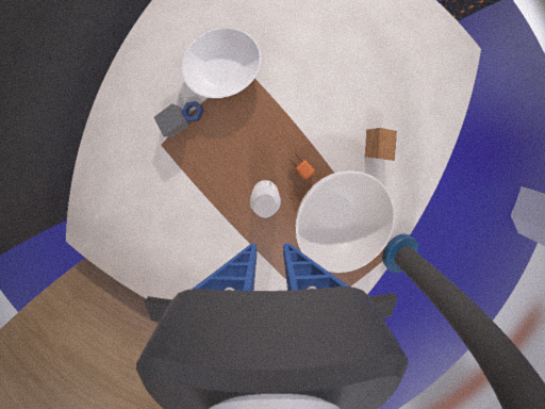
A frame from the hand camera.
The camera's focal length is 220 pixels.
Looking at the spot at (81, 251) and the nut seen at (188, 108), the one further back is the spot at (81, 251).
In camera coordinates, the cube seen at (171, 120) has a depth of 0.303 m.
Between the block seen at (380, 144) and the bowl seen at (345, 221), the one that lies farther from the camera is the bowl.
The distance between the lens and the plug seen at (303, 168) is 0.347 m.
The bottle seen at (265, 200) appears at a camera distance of 0.286 m.
